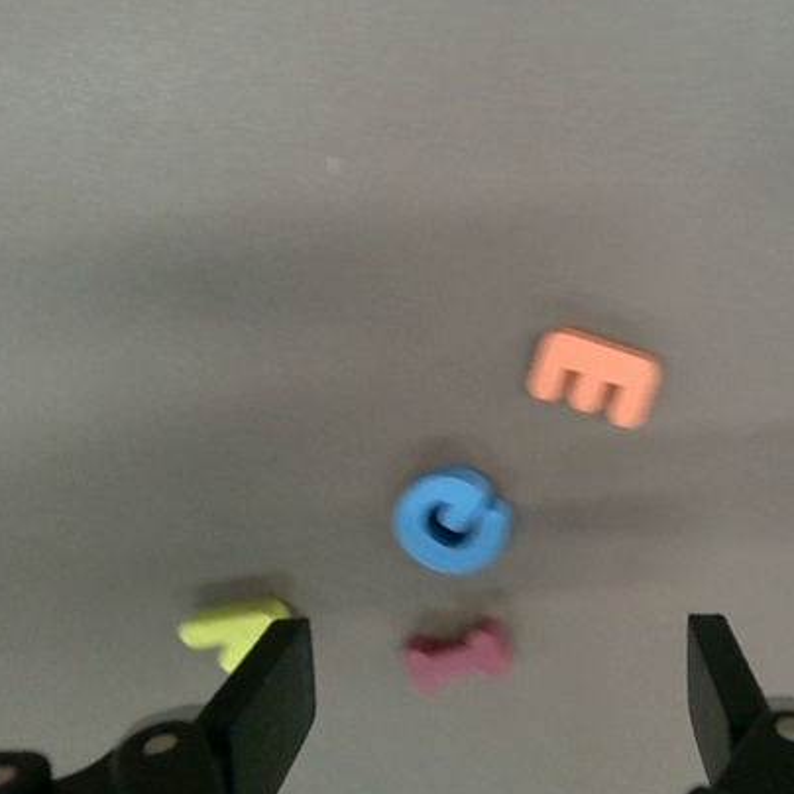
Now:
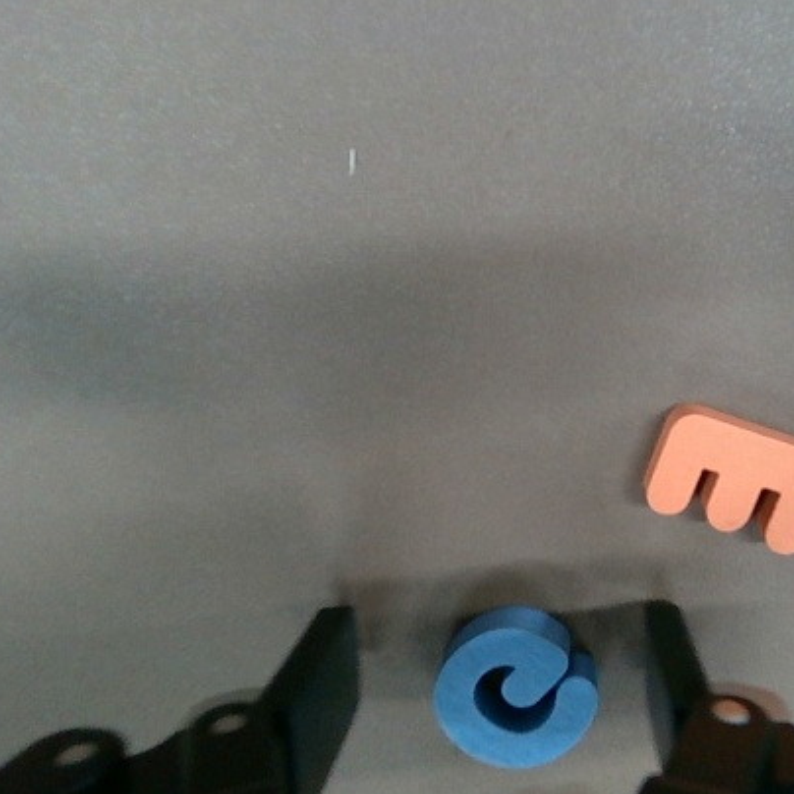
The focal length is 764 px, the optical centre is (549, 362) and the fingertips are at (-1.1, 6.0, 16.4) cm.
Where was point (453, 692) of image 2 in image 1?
[408, 521]
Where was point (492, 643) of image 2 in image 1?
[434, 488]
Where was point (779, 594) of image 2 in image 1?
[624, 455]
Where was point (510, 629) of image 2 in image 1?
[446, 478]
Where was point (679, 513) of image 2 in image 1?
[553, 400]
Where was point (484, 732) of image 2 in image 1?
[430, 547]
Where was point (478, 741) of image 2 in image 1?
[427, 554]
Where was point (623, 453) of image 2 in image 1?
[518, 360]
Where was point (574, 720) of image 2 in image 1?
[494, 541]
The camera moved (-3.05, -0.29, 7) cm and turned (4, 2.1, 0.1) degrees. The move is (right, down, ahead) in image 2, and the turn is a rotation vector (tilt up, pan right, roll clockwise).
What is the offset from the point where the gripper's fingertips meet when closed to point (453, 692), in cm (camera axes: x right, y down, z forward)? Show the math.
Same point in image 1: (408, 521)
Lens distortion: small
Without the rotation = (408, 521) rotated by (-4, -2.1, -0.1) degrees = (376, 579)
Disparity in y = 579 - 692 = -113 px
Pixels from centre = 579 - 362 = 217 px
Depth = (focal length * move down - pixels from centre * move ahead) / disparity = (764 * (-0.29) - 217 * 7) / (-113) = (-221.56 - 1519) / (-113) = -1740.56 / (-113) = 15.4 cm
Right of the camera = (x - centre x) * depth / focal length = (453 - 549) * 15.4 / 764 = -1.9 cm
Down from the camera = (y - centre y) * depth / focal length = (692 - 362) * 15.4 / 764 = 6.7 cm
From the fingertips = (right, down, depth) - fingertips = (-1.9, 6.7, 15.4) - (-1.1, 6.0, 16.4) = (-0.8, 0.7, -1.0) cm
Would the fingertips close on that exact spot? yes
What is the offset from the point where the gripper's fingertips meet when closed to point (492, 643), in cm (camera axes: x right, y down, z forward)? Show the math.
Same point in image 1: (434, 488)
Lens distortion: small
Without the rotation = (434, 488) rotated by (-4, -2.1, -0.1) degrees = (404, 545)
Disparity in y = 545 - 643 = -98 px
Pixels from centre = 545 - 362 = 183 px
Depth = (focal length * move down - pixels from centre * move ahead) / disparity = (764 * (-0.29) - 183 * 7) / (-98) = (-221.56 - 1281) / (-98) = -1502.56 / (-98) = 15.3 cm
Right of the camera = (x - centre x) * depth / focal length = (492 - 549) * 15.3 / 764 = -1.1 cm
Down from the camera = (y - centre y) * depth / focal length = (643 - 362) * 15.3 / 764 = 5.6 cm
From the fingertips = (right, down, depth) - fingertips = (-1.1, 5.6, 15.3) - (-1.1, 6.0, 16.4) = (0.0, -0.4, -1.1) cm
Would the fingertips close on that exact spot? yes
